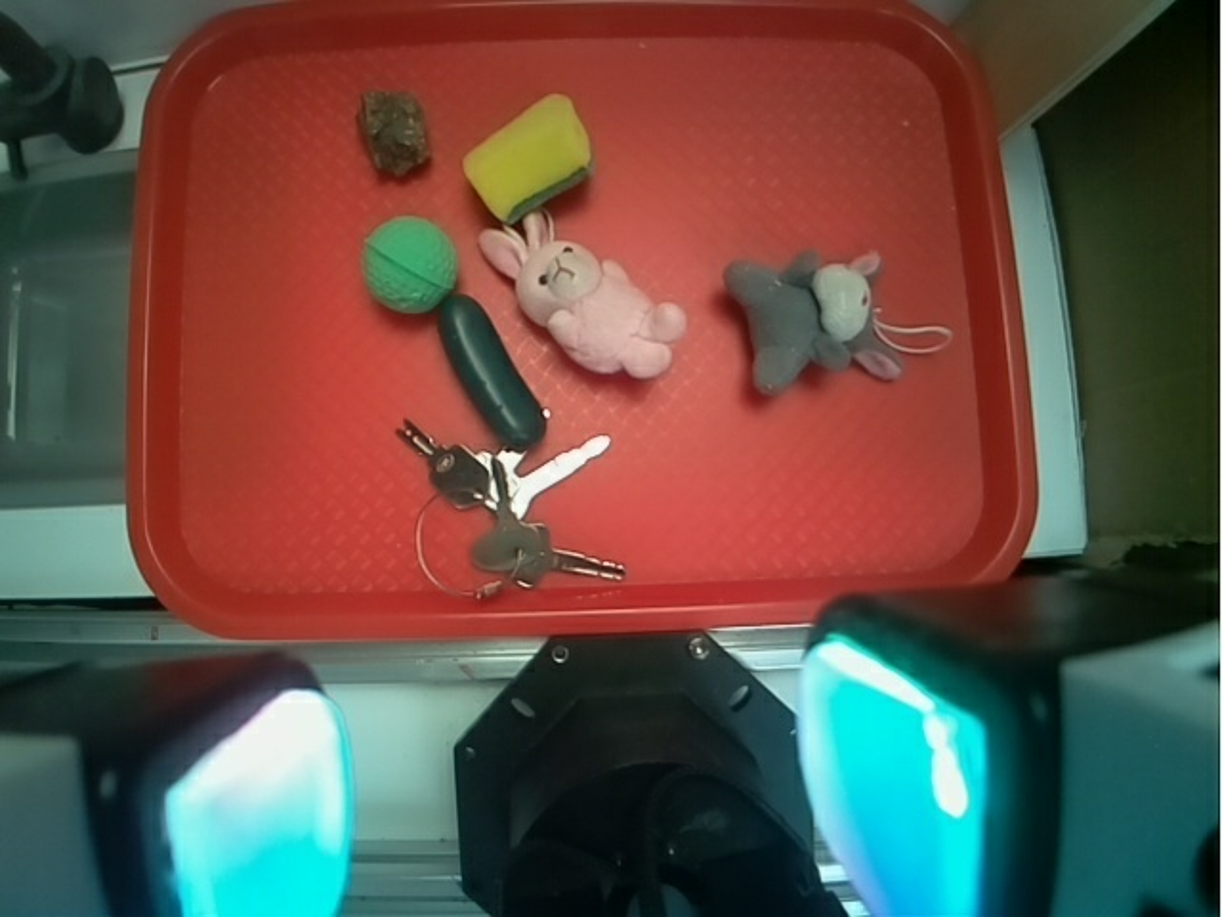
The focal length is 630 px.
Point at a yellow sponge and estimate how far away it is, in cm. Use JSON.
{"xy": [529, 153], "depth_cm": 26.6}
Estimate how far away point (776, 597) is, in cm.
27.5
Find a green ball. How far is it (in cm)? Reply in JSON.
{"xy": [409, 262], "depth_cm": 26.7}
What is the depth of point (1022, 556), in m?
0.28
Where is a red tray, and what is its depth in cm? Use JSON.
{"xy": [802, 495], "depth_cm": 28.7}
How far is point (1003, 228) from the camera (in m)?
0.28
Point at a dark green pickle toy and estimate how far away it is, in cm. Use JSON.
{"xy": [493, 365], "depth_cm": 27.4}
